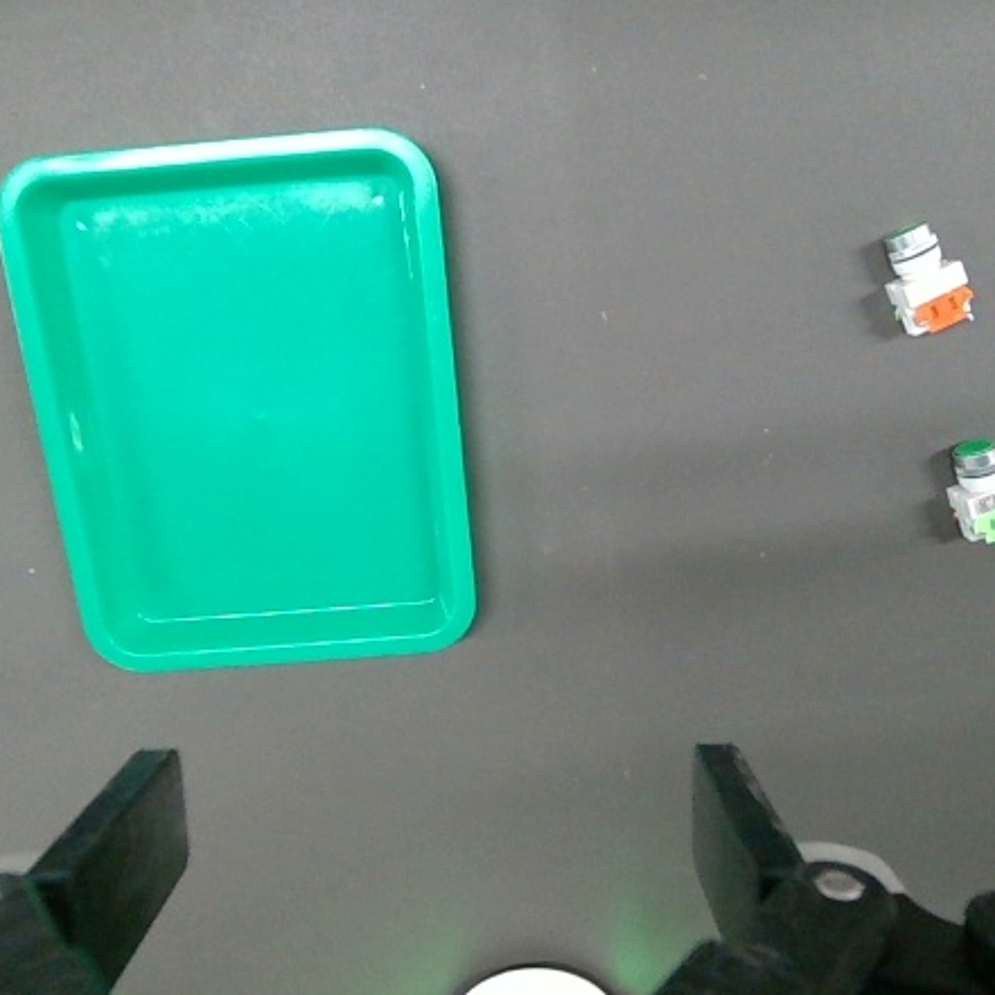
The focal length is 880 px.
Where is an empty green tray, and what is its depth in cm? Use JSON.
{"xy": [242, 398], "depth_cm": 57.2}
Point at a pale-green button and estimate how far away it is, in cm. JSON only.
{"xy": [987, 492], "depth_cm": 55.9}
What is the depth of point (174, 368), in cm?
56.7
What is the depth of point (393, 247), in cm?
54.7
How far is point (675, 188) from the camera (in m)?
0.537
